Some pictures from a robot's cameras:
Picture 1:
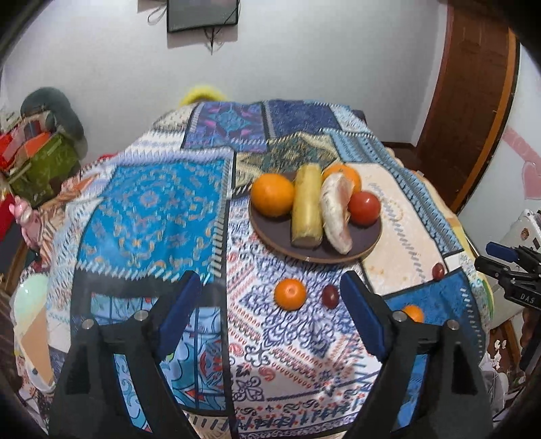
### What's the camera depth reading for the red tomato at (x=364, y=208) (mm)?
261 mm

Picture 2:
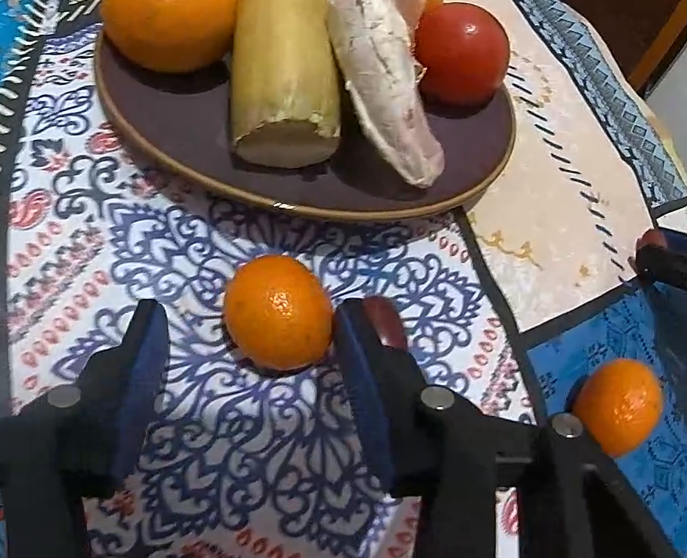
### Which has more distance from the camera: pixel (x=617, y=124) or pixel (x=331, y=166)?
pixel (x=617, y=124)

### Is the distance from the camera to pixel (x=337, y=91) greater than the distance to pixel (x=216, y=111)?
no

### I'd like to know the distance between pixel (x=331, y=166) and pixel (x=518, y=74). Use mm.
169 mm

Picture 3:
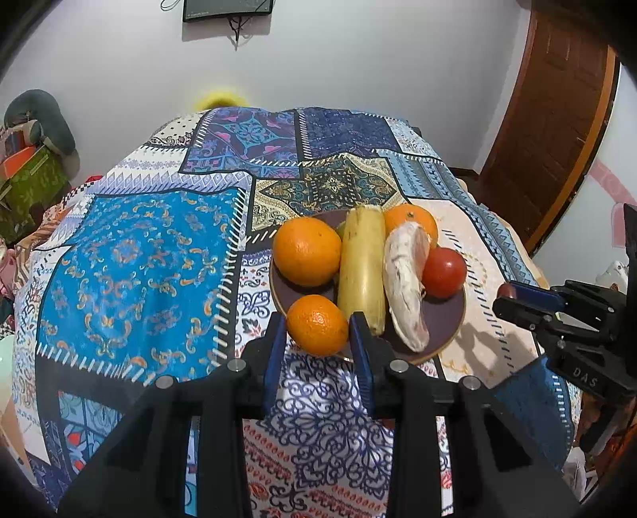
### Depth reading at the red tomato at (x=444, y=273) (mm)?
201 mm

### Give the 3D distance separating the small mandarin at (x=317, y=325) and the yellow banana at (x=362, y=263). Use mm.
72 mm

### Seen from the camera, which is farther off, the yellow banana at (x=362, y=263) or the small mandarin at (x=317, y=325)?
the yellow banana

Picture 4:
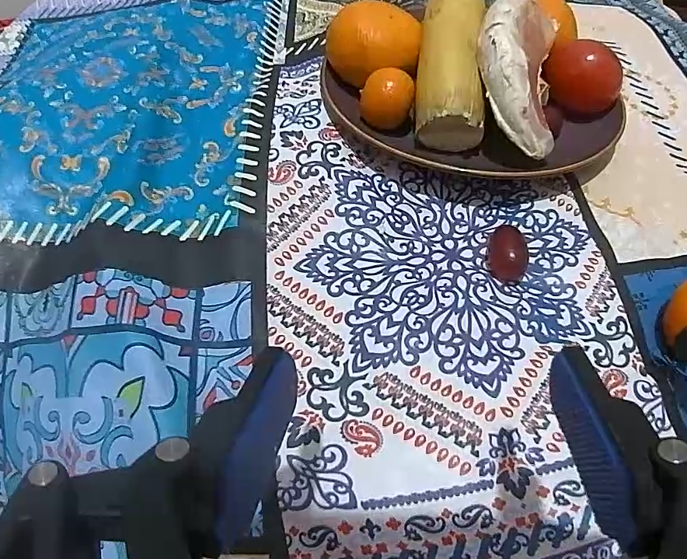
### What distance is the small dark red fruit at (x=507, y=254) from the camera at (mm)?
208 mm

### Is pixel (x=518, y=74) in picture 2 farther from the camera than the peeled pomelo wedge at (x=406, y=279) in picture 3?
yes

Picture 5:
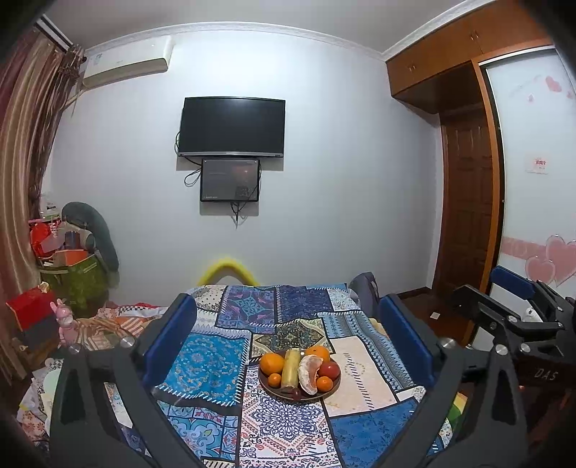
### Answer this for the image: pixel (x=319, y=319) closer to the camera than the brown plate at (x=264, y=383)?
no

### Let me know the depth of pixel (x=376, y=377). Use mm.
425 mm

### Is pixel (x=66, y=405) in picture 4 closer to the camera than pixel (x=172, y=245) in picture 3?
yes

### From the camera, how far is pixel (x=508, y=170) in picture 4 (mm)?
221 mm

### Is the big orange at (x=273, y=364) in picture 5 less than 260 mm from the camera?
no

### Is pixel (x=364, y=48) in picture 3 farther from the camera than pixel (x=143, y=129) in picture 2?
yes

